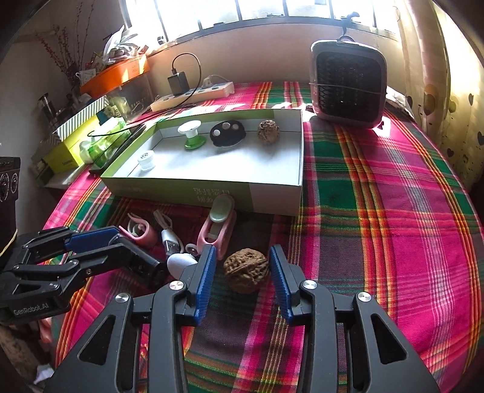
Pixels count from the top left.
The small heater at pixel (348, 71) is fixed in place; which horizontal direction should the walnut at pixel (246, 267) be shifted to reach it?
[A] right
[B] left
[A] right
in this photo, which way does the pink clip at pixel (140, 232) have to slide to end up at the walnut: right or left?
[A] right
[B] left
[A] right
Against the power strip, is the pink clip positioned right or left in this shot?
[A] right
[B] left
[B] left
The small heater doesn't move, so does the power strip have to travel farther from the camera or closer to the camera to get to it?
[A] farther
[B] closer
[B] closer
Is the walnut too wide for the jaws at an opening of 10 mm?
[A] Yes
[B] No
[A] Yes
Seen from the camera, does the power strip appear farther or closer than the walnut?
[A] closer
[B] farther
[B] farther
